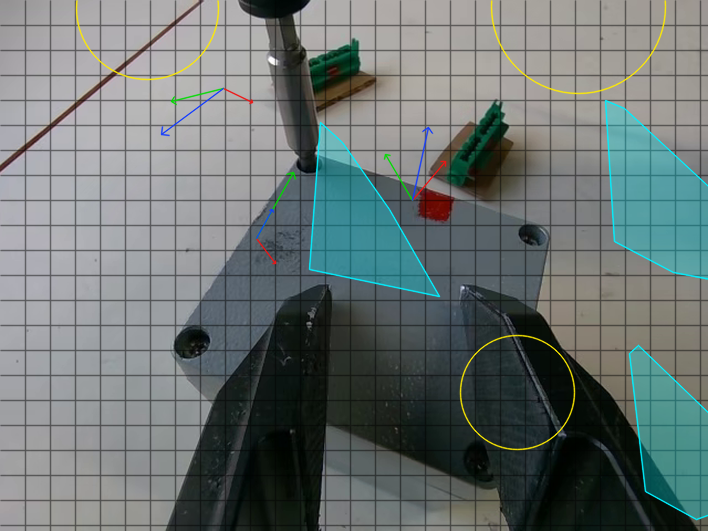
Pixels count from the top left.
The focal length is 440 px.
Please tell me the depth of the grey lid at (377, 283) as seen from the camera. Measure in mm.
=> 109 mm, roughly.
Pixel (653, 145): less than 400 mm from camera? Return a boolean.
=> True
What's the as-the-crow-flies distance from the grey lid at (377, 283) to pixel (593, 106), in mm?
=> About 209 mm.
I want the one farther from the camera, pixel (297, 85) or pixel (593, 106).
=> The farther one is pixel (593, 106).
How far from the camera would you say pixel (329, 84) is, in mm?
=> The camera is 234 mm from pixel (329, 84).
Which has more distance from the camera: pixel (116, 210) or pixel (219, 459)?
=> Looks like pixel (116, 210).
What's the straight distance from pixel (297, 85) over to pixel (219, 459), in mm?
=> Roughly 84 mm.
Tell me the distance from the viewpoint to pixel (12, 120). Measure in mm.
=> The depth is 215 mm.
